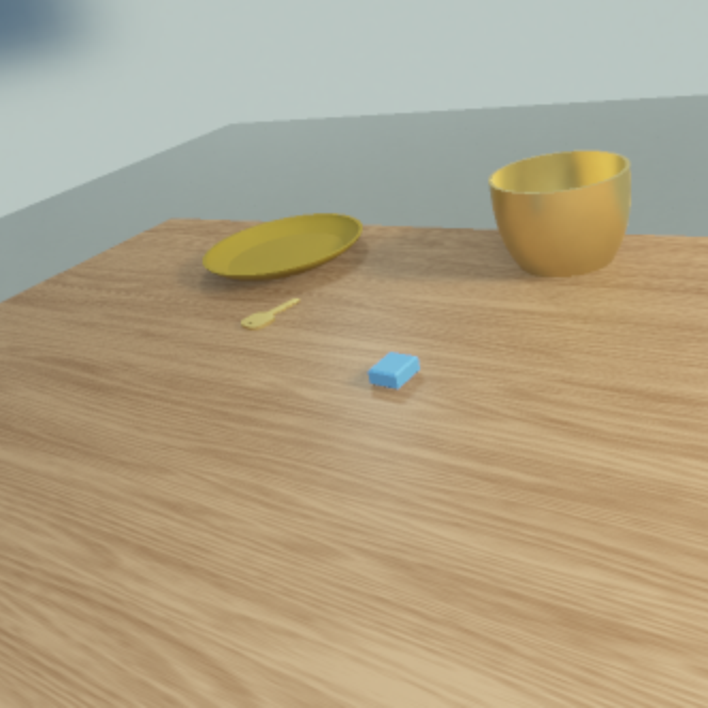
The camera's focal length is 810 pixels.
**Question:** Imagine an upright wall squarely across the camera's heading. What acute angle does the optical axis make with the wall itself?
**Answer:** 63 deg

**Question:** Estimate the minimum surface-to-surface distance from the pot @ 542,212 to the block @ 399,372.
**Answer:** 14.5 centimeters

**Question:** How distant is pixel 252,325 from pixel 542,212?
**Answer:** 24.0 centimeters

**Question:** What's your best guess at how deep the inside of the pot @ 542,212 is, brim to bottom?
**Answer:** 6.7 centimeters

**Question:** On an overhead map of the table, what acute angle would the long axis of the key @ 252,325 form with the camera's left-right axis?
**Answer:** 42 deg

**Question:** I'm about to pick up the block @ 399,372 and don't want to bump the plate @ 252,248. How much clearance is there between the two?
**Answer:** 18.9 centimeters

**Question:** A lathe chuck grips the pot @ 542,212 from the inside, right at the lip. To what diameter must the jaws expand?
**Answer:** 10.1 centimeters

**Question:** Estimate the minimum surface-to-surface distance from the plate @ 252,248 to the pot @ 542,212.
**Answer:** 14.1 centimeters

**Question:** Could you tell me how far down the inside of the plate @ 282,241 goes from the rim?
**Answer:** 1.3 centimeters

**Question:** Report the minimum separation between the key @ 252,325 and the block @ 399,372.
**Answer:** 14.1 centimeters

